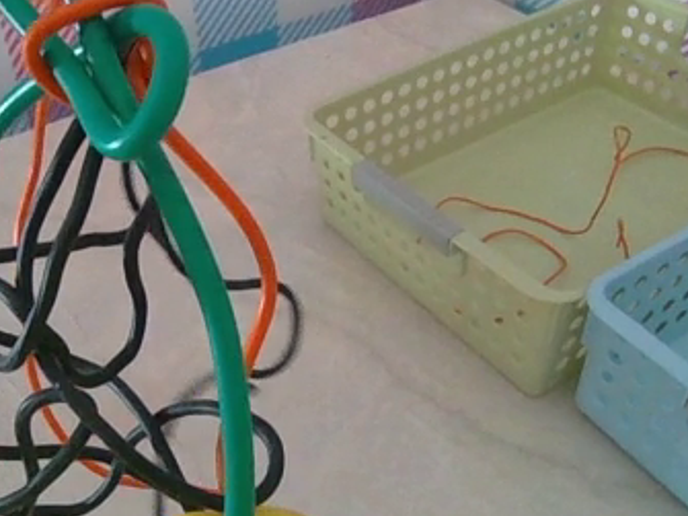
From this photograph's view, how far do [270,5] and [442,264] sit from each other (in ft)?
1.433

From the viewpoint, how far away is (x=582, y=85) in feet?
2.143

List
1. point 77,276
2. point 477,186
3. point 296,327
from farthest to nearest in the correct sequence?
point 477,186 → point 77,276 → point 296,327

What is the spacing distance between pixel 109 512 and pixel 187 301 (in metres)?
0.148

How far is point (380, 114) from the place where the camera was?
537 mm

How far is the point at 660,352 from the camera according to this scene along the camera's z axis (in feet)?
1.155

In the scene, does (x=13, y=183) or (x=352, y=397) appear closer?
(x=352, y=397)

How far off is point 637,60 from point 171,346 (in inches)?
16.09

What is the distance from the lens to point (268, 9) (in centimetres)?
78.4

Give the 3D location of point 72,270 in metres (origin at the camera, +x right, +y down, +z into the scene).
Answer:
(-0.179, 0.008, 0.514)

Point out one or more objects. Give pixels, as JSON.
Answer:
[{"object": "black strands", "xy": [91, 393]}, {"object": "green cable", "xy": [237, 469]}]

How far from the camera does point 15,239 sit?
53.5 cm

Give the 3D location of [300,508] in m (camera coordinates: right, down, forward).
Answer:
(-0.021, 0.120, 0.388)

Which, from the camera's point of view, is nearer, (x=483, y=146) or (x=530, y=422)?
(x=530, y=422)

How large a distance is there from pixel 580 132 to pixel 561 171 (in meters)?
0.052

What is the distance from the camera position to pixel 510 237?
53.1 cm

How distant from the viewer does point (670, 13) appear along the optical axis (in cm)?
59.9

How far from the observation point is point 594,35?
24.83 inches
